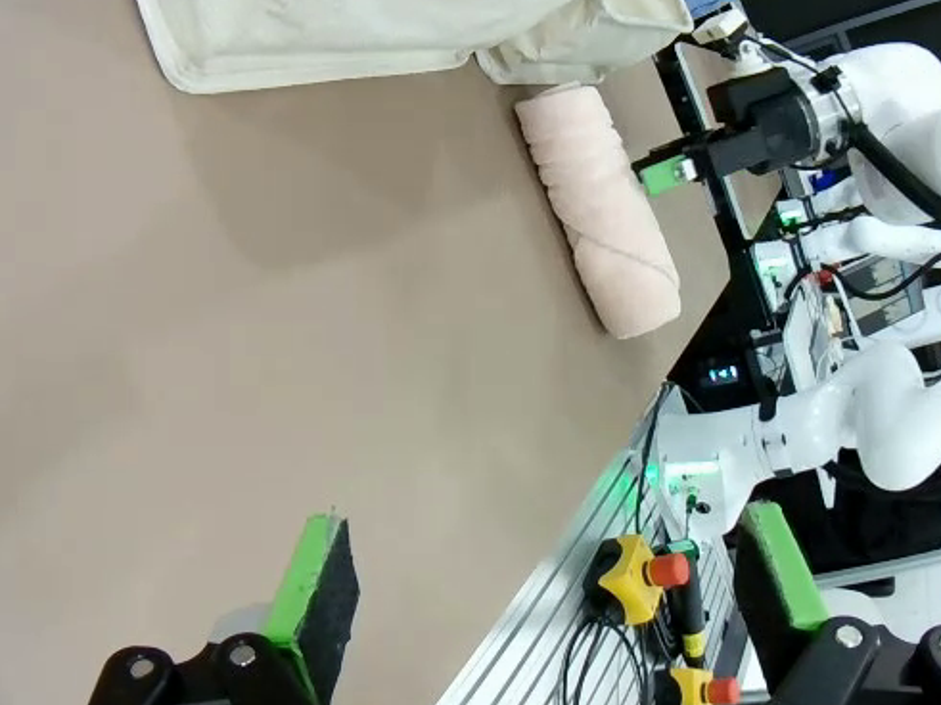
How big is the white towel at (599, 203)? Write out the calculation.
Physical span ≈ 21.1 cm
Endpoints: (555, 91), (651, 331)
Span in pixels = √((651 − 555)² + (331 − 91)²) = 258 px
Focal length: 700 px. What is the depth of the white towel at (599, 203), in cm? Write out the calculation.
Distance = focal length × physical span / span in pixels = 700 × 21.1 / 258 = 57.2 cm
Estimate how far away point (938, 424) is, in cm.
74.7
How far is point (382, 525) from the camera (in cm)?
32.2
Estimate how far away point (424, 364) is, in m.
0.381
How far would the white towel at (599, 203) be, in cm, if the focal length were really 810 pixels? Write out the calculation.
Distance = focal length × physical span / span in pixels = 810 × 21.1 / 258 = 66.2 cm
